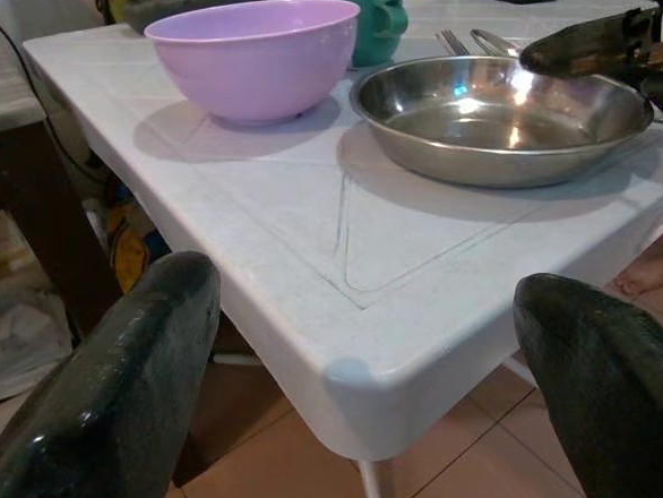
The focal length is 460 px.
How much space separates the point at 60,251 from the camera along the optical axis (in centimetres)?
49.5

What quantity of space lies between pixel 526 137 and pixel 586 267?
0.109 m

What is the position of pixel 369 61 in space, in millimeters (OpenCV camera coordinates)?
(34, -167, 411)

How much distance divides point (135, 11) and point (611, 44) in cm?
58.1

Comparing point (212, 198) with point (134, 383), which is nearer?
point (134, 383)

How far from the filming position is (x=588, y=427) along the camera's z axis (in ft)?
0.238

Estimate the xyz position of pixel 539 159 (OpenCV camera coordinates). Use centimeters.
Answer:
(9.8, -4.2, 21.5)

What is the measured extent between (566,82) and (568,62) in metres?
0.032

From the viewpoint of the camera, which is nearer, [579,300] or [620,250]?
[579,300]

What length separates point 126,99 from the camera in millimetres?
408

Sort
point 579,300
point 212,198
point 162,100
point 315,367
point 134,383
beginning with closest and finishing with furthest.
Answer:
point 134,383, point 579,300, point 315,367, point 212,198, point 162,100

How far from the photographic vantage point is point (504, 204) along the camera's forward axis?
0.232 metres

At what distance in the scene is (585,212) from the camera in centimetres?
22.3

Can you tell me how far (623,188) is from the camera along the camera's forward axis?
0.780 ft

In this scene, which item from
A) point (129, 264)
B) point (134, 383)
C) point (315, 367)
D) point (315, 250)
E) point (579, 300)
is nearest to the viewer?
point (134, 383)

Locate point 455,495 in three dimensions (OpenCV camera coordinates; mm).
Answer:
(217, 430, 796)

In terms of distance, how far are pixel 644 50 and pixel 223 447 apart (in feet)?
2.876

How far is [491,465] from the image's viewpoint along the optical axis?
82.7 cm

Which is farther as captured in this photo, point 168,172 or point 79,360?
point 168,172

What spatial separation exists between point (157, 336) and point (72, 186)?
472mm

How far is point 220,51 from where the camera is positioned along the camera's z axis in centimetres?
26.9

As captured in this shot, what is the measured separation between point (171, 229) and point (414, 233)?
143mm

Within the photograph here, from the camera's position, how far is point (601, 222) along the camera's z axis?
216 mm
